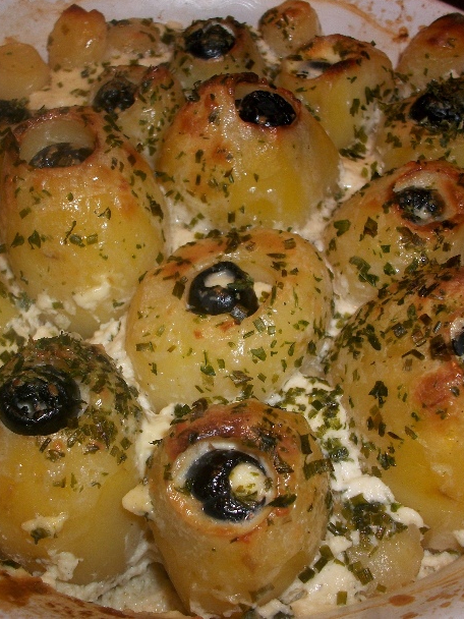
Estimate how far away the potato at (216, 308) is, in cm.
26.0
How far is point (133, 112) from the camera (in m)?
0.315
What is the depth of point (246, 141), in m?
0.276
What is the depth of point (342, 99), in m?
0.312
